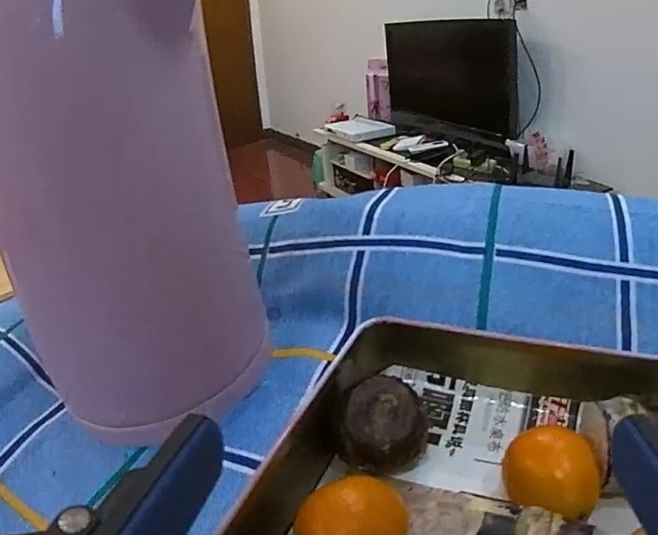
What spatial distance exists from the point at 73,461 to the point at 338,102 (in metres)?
2.977

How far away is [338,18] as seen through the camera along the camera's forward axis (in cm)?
263.2

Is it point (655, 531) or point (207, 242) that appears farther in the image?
point (207, 242)

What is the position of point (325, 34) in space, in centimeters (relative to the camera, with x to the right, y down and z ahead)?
(-7.4, -153.3, 283.4)

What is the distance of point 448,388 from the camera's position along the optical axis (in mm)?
209

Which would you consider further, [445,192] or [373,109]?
[373,109]

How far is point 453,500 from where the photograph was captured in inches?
6.53

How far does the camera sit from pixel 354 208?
1.017 feet

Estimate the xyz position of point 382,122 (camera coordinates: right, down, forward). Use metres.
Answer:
(0.249, -0.722, 2.245)

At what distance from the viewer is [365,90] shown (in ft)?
8.528

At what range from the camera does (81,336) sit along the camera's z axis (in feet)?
0.630

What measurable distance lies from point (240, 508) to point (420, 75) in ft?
6.575

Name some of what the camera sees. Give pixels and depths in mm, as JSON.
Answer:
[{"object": "metal tin", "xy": [276, 459], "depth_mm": 148}, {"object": "tall purple kettle", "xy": [107, 191], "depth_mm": 173}, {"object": "dark brown round fruit", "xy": [383, 425], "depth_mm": 177}]

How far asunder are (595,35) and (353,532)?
5.221 ft

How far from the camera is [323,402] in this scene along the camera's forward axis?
0.176 meters

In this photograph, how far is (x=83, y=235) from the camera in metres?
0.175

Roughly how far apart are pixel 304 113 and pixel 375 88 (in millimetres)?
1338

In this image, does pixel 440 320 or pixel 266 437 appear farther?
pixel 440 320
